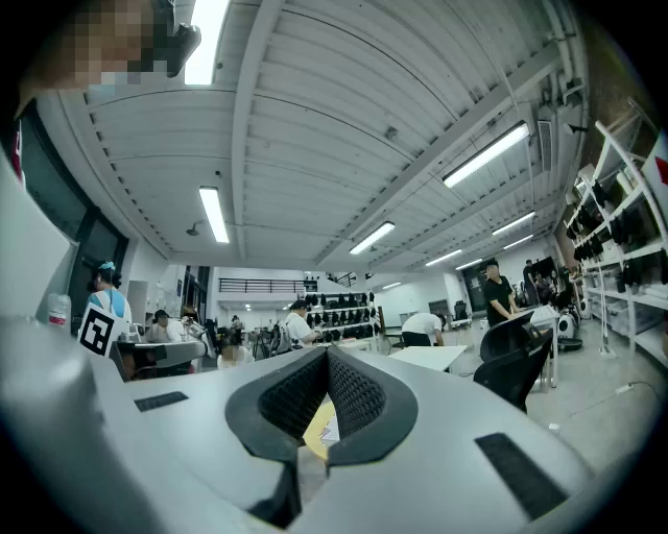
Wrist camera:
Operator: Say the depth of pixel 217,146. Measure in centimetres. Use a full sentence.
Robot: Measured from the camera, pixel 217,146 is 117.3 cm away.
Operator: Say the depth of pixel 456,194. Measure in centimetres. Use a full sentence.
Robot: Measured from the camera, pixel 456,194 is 214.9 cm away.
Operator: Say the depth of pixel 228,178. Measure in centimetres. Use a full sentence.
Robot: Measured from the camera, pixel 228,178 is 159.9 cm away.
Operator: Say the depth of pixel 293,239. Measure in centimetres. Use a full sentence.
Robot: Measured from the camera, pixel 293,239 is 323.2 cm away.
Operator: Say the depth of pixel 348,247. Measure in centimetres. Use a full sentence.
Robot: Measured from the camera, pixel 348,247 is 386.0 cm away.
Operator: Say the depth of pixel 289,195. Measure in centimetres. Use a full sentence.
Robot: Measured from the camera, pixel 289,195 is 206.1 cm away.
